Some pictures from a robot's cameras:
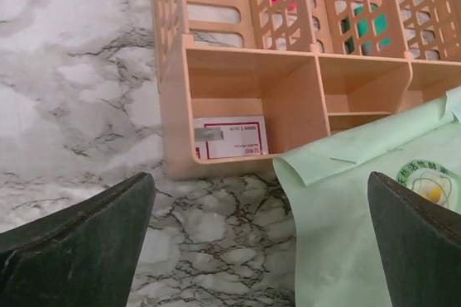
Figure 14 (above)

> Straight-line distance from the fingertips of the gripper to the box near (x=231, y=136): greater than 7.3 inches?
no
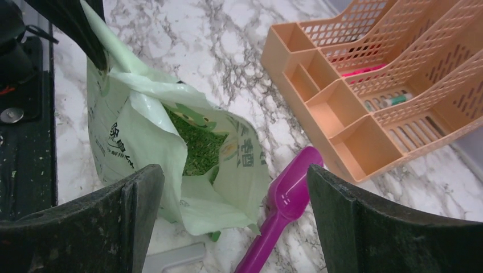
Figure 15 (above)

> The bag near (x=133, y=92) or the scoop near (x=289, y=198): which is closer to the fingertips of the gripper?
the bag
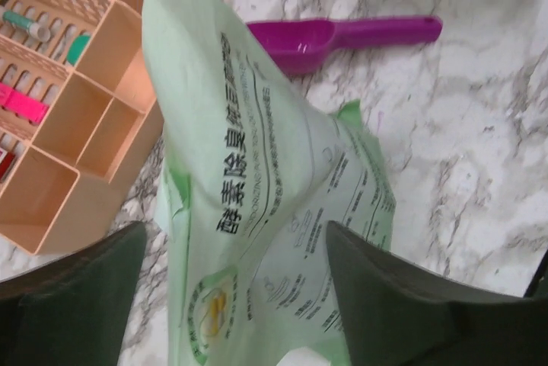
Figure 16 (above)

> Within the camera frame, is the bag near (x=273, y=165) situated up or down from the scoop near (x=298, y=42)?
down
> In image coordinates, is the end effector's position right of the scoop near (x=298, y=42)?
no
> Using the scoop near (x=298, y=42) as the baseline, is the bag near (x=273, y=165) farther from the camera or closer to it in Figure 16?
closer
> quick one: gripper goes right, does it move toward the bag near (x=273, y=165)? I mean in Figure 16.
yes
